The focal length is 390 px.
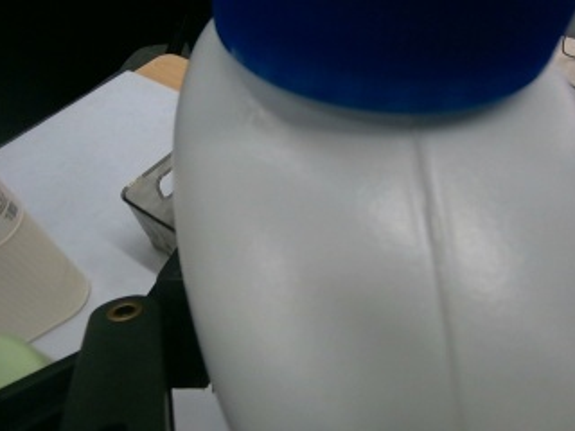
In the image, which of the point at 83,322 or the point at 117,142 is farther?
the point at 117,142

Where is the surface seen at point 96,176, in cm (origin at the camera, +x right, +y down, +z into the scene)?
(-22.1, -4.5, 45.8)

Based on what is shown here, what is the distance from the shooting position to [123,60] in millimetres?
1565

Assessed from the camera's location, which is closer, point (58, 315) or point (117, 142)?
point (58, 315)

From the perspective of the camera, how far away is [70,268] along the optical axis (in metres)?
0.343

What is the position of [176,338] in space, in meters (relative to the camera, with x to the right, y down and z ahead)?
(-0.023, 0.026, 0.082)

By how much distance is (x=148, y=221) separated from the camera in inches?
13.26

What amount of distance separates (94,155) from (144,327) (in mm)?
465

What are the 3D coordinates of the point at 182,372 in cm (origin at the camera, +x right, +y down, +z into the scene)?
(-2.2, 3.3, 8.2)

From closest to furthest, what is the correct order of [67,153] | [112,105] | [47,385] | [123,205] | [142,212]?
[47,385]
[142,212]
[123,205]
[67,153]
[112,105]

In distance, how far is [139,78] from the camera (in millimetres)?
578

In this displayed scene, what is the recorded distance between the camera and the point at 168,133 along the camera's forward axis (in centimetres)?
50.2

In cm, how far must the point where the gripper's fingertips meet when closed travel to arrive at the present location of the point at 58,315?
32.2

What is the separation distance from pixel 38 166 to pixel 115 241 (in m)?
0.165

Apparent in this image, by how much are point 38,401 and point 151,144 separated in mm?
452

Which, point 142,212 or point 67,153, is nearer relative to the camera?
point 142,212

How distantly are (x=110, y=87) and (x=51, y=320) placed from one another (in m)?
0.360

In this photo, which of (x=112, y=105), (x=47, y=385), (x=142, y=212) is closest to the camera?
(x=47, y=385)

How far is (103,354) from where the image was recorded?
6.8 centimetres

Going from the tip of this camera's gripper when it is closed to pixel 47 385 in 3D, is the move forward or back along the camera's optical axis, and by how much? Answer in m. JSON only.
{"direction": "back", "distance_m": 0.039}

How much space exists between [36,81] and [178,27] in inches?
20.96

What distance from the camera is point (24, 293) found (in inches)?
12.00

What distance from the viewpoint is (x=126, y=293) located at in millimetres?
365

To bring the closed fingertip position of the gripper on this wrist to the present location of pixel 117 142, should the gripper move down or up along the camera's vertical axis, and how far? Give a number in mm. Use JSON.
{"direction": "up", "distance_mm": 97}

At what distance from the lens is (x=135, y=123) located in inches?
20.32

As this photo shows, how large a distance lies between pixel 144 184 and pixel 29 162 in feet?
0.739

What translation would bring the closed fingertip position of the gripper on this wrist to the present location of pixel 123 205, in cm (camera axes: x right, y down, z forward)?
(-19.1, -1.7, 31.8)
